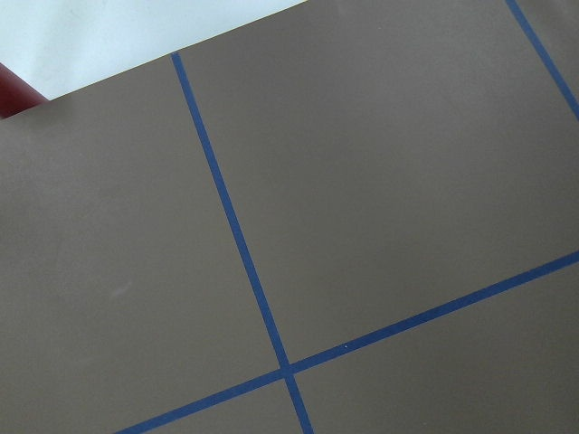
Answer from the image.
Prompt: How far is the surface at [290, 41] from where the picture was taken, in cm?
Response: About 51.7 centimetres

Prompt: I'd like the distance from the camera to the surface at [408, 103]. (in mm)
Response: About 488 millimetres

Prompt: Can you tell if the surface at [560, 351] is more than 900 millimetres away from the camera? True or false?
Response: False

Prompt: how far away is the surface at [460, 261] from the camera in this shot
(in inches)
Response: About 17.5 inches

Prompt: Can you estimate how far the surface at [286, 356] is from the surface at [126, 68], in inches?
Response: About 19.5 inches

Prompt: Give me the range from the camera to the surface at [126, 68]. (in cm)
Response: About 64.6 centimetres

